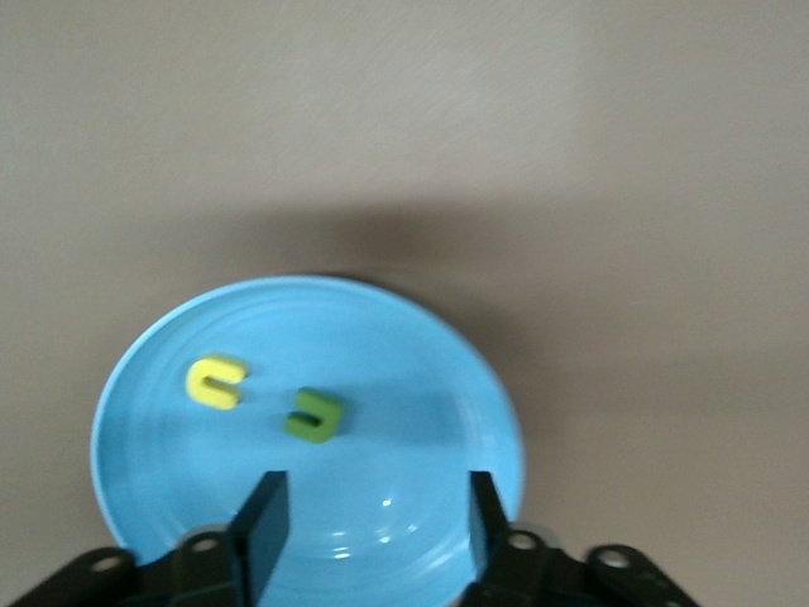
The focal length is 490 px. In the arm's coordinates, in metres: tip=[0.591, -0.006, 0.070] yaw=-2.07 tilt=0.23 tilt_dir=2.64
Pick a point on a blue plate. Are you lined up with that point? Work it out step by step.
Blue plate: pixel (377, 492)
Where the gripper would land: (386, 393)
Gap right in the picture ≈ -0.006 m
Gap up in the picture ≈ -0.056 m
Picture right, in the arm's axes = (cos(yaw), sin(yaw)) = (cos(-2.07), sin(-2.07)) = (-0.479, -0.878)
Picture up, in the arm's axes = (-sin(yaw), cos(yaw)) = (0.878, -0.479)
Move = gap right × picture right + gap up × picture up = -0.006 × (-0.479, -0.878) + (-0.056) × (0.878, -0.479) = (-0.046, 0.032) m
Target = tip + move = (0.591, -0.006) + (-0.046, 0.032) = (0.545, 0.026) m
Length of the move = √((-0.046)² + 0.032²) = 0.056 m
Lined up (within 0.02 m)? 0.056 ≥ 0.02, so no
